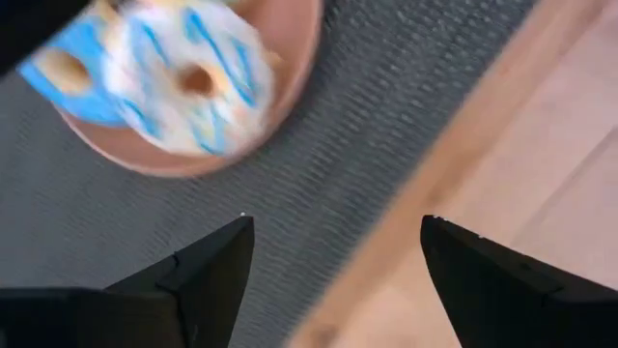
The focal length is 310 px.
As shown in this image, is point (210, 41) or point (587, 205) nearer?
point (210, 41)

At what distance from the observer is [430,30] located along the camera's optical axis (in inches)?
6.91

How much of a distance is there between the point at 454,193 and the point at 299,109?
0.351 feet

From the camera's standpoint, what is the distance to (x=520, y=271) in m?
0.066

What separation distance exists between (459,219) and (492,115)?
63 millimetres

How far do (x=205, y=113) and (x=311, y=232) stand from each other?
0.100 metres

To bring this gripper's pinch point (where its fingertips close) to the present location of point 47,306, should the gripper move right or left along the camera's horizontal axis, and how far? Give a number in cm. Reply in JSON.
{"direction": "left", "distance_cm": 4.0}

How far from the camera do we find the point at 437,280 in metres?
0.094

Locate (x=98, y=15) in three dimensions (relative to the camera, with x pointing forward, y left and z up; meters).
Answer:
(0.154, 0.107, 0.081)

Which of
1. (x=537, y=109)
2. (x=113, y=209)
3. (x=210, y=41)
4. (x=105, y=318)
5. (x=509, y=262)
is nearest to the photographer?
(x=105, y=318)

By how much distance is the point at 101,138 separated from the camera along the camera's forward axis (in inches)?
8.00

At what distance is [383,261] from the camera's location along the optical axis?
0.659ft

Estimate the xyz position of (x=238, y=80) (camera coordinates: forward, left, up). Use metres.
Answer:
(0.158, 0.037, 0.049)

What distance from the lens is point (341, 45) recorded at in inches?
7.37

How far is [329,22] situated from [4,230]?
32.6cm

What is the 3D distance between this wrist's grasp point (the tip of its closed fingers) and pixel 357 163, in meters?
0.092

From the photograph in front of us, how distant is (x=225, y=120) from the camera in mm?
167

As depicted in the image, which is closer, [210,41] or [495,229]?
[210,41]

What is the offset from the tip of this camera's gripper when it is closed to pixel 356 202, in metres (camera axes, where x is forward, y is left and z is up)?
(0.089, -0.019, 0.003)

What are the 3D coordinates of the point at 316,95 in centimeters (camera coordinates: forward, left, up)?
(19.5, -0.3, 5.1)

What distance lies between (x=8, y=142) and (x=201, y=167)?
19.6 cm

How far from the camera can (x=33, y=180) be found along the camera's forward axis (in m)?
0.257

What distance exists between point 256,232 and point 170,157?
2.97 inches

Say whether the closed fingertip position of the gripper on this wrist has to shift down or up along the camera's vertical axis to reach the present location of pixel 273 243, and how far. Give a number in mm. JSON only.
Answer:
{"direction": "down", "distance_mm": 26}

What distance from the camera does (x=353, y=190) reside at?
19.8 cm

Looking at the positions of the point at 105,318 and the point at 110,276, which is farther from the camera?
the point at 110,276

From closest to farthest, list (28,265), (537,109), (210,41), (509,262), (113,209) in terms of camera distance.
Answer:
(509,262) → (210,41) → (537,109) → (113,209) → (28,265)
